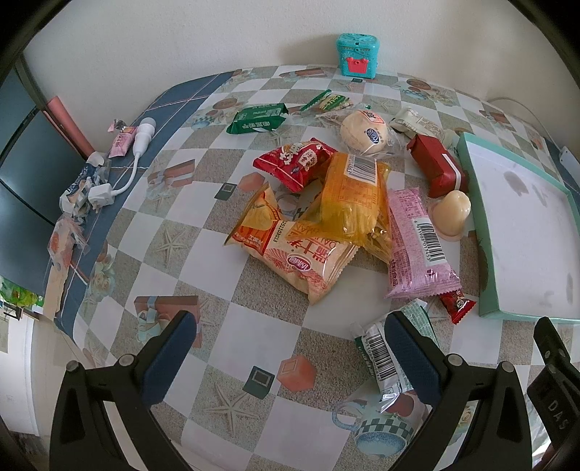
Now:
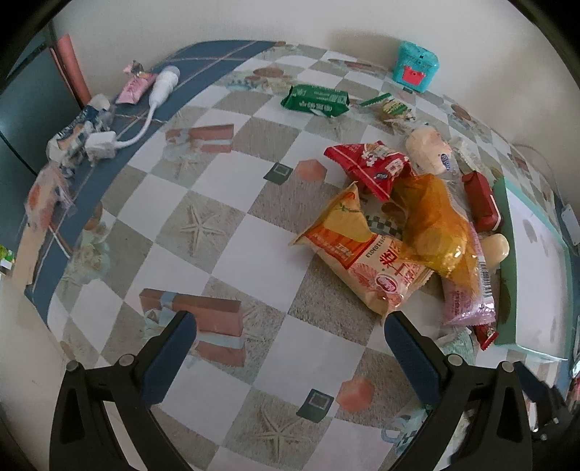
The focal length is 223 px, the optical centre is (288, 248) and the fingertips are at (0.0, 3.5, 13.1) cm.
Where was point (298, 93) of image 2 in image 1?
[240, 118]
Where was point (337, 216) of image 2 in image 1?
[249, 213]
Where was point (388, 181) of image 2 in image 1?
[301, 172]
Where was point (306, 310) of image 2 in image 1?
[245, 297]
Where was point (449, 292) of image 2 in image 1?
[388, 263]
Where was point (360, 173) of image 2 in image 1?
[281, 173]
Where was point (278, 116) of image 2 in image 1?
[228, 142]
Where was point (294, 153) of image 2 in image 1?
[239, 171]
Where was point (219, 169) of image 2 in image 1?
[184, 198]
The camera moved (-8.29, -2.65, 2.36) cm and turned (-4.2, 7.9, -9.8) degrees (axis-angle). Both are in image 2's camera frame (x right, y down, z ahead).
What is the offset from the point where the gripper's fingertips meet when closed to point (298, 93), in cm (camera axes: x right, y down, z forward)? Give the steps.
In image 1: (240, 118)
Lens distortion: too large to triangulate
Estimated depth ~ 22.3 cm
Right of the camera ~ 1.2 cm
Down from the camera ~ -18.9 cm
From the fingertips = (right, down, depth) - fingertips = (1.2, -18.9, 22.3) - (0.0, 3.5, 13.1) = (1.2, -22.4, 9.2) cm
Would the fingertips close on that exact spot? no
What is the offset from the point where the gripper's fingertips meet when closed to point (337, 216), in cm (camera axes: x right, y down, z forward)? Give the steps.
In image 1: (249, 213)
Lens distortion: small
With the camera's turn undone = (249, 213) rotated by (4.2, -7.9, 9.8) degrees = (224, 185)
Shift in x = 224 - 337 = -113 px
Pixels from centre = 224 - 288 = -64 px
Depth = (focal length * move right - pixels from centre * move ahead) / shift = (223 * (-8.29) - (-64) * 2.36) / (-113) = (-1848.67 - (-151.04)) / (-113) = -1697.63 / (-113) = 15.0 cm
Right of the camera = (x - centre x) * depth / focal length = (337 - 288) * 15.0 / 223 = 3.3 cm
Down from the camera = (y - centre y) * depth / focal length = (216 - 248) * 15.0 / 223 = -2.2 cm
From the fingertips = (right, down, depth) - fingertips = (3.3, -2.2, 15.0) - (0.0, 3.5, 13.1) = (3.3, -5.7, 1.9) cm
Would the fingertips close on that exact spot? no
